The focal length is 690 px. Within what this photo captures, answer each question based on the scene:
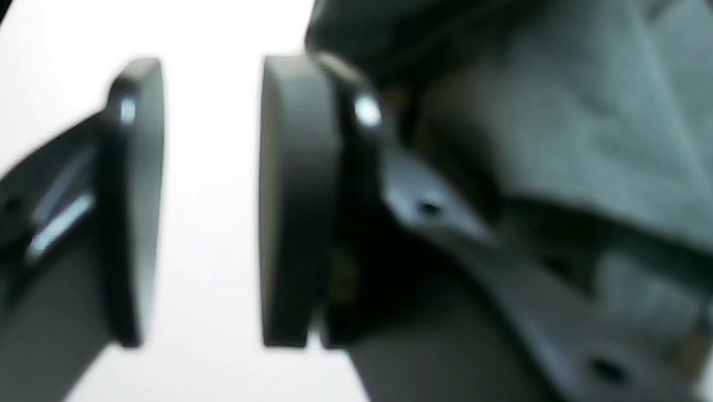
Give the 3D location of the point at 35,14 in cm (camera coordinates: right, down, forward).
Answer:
(-20.2, -11.7, 40.1)

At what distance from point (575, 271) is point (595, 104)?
61 millimetres

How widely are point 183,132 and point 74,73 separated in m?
0.084

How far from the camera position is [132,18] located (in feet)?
1.292

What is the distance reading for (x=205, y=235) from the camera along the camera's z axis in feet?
1.069

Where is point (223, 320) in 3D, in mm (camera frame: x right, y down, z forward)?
(-60, 53, 307)

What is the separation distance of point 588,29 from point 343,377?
0.550 feet

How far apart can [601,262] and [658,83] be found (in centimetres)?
7.0

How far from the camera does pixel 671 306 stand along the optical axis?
248mm

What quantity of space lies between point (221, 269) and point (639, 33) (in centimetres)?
19.5

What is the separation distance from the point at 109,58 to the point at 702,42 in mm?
289

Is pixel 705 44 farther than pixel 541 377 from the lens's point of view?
Yes

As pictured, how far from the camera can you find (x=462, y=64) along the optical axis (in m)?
0.295

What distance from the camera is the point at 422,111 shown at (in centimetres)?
30.3

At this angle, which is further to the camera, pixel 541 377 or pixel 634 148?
pixel 634 148

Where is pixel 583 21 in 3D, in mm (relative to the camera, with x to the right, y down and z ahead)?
(86, -71, 285)

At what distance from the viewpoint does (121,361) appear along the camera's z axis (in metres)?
0.301

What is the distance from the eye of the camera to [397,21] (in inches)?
11.74

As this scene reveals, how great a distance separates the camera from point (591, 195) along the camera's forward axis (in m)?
0.247

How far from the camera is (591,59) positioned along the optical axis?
27.7 centimetres
